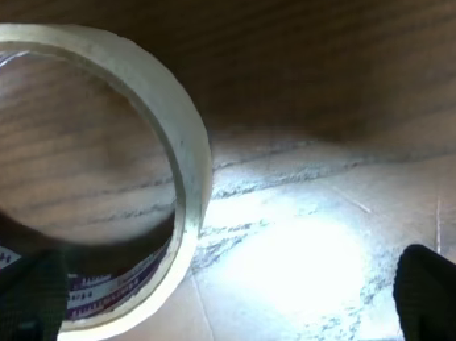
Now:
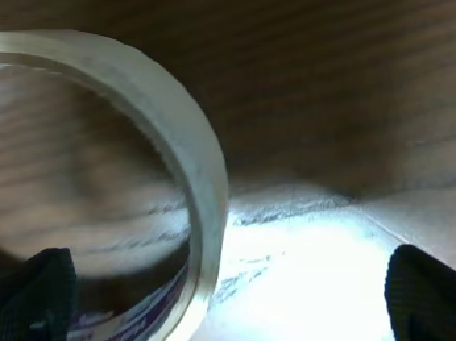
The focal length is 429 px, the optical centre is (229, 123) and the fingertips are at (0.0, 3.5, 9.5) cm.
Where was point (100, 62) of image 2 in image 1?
[101, 51]
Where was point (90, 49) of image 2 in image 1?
[92, 39]
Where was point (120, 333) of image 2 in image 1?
[116, 290]
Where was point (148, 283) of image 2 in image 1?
[141, 250]
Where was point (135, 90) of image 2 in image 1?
[130, 72]
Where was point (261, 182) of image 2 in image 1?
[241, 157]
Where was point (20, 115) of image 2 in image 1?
[32, 98]
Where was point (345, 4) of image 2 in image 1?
[316, 1]
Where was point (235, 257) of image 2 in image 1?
[218, 225]
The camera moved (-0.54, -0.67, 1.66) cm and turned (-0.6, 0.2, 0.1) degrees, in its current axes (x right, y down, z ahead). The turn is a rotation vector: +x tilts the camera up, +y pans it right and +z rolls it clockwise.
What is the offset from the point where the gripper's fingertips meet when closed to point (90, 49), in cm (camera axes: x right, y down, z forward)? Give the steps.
Match in image 1: (92, 39)
Lens distortion: small
Without the rotation = (92, 39) rotated by (0.6, -0.2, -0.1) degrees = (90, 34)
Disparity in y = 34 - 49 = -15 px
Pixels from centre = 34 - 123 = -89 px
Depth = (focal length * move down - pixels from centre * move ahead) / disparity = (429 * (-0.67) - (-89) * 1.66) / (-15) = (-287.43 - (-147.74)) / (-15) = -139.69 / (-15) = 9.3 cm
Right of the camera = (x - centre x) * depth / focal length = (90 - 229) * 9.3 / 429 = -3.0 cm
Down from the camera = (y - centre y) * depth / focal length = (49 - 123) * 9.3 / 429 = -1.6 cm
Offset = (right, down, depth) - fingertips = (-3.0, -1.6, 9.3) - (0.0, 3.5, 9.5) = (-3.0, -5.1, -0.2) cm
Between the fingers? no
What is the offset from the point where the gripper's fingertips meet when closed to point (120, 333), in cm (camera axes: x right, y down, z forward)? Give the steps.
Match in image 1: (116, 290)
Lens distortion: small
Without the rotation = (116, 290) rotated by (0.6, -0.2, -0.1) degrees = (115, 285)
Disparity in y = 285 - 333 = -48 px
Pixels from centre = 285 - 123 = 162 px
Depth = (focal length * move down - pixels from centre * move ahead) / disparity = (429 * (-0.67) - 162 * 1.66) / (-48) = (-287.43 - 268.92) / (-48) = -556.35 / (-48) = 11.6 cm
Right of the camera = (x - centre x) * depth / focal length = (120 - 229) * 11.6 / 429 = -2.9 cm
Down from the camera = (y - centre y) * depth / focal length = (333 - 123) * 11.6 / 429 = 5.7 cm
Offset = (right, down, depth) - fingertips = (-2.9, 5.7, 11.6) - (0.0, 3.5, 9.5) = (-2.9, 2.2, 2.1) cm
Between the fingers? no
